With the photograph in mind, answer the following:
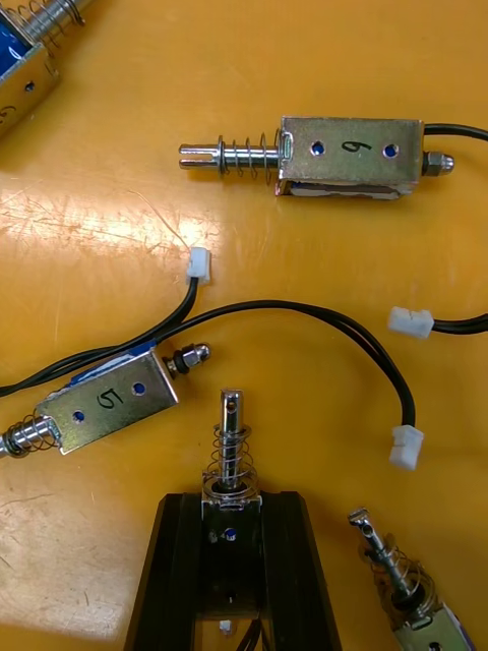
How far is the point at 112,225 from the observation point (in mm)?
100

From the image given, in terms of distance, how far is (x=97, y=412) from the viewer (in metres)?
0.087

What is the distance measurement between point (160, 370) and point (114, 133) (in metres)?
0.060

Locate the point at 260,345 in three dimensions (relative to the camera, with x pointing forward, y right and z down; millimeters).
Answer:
(101, 7, 7)

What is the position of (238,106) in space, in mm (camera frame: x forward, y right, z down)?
(97, 1, -51)

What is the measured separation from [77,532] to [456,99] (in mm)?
146

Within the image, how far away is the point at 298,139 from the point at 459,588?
11.8 cm

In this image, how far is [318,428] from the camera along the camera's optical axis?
0.101 meters

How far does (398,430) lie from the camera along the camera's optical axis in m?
0.092

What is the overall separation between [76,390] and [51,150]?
2.36 inches

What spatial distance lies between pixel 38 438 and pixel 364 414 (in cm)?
8.0

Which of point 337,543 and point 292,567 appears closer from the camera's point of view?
point 292,567

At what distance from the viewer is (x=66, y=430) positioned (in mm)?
88

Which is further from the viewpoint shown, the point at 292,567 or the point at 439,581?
the point at 439,581

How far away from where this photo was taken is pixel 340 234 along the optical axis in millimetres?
98

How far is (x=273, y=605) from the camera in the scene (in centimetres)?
6.9

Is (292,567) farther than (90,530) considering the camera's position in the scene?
No

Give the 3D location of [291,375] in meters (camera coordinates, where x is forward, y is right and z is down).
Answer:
(0.101, 0.014, 0.015)

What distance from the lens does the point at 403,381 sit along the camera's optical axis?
93 mm

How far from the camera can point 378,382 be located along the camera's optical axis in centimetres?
10.0

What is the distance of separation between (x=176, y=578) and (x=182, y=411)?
37 mm
